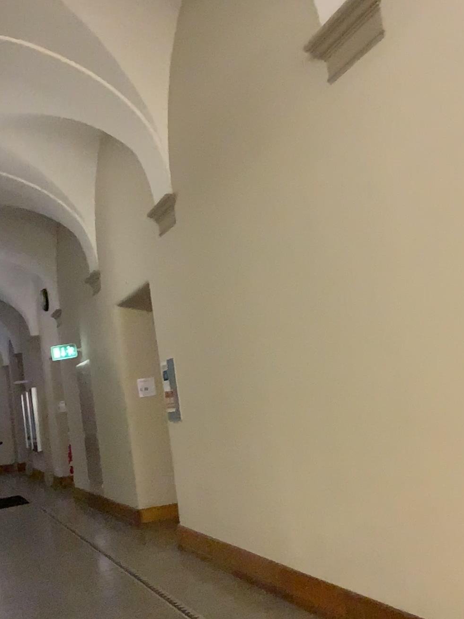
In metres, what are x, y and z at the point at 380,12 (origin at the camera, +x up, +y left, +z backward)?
(1.43, -0.71, -3.62)

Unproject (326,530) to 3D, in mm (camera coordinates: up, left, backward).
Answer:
(-1333, -572, -4550)

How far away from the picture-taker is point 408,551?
12.4 ft

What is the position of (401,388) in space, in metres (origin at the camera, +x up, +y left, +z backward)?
(-0.39, -0.84, -3.73)

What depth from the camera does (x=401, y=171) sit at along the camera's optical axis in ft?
11.7

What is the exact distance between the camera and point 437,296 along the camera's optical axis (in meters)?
3.40

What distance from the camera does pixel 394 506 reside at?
3864 mm

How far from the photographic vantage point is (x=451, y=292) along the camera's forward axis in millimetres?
3308

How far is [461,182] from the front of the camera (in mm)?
3173

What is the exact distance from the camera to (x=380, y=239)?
12.4 ft

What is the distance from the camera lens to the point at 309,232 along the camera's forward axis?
4447 mm

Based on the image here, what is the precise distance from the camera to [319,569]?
466cm
